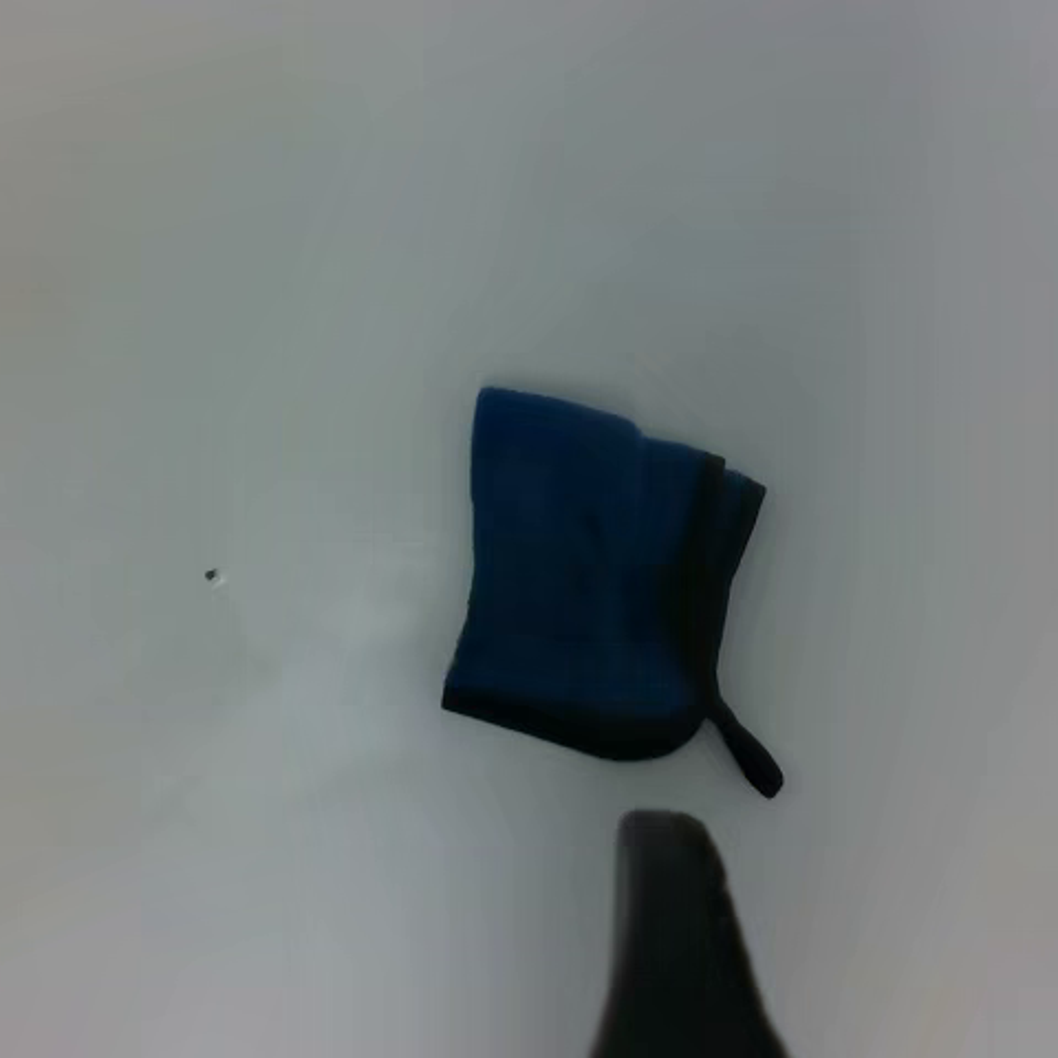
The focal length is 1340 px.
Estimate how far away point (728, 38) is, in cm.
47.9
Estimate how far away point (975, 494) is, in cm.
48.8
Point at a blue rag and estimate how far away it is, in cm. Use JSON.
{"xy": [611, 530], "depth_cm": 47.0}
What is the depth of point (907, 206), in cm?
48.3
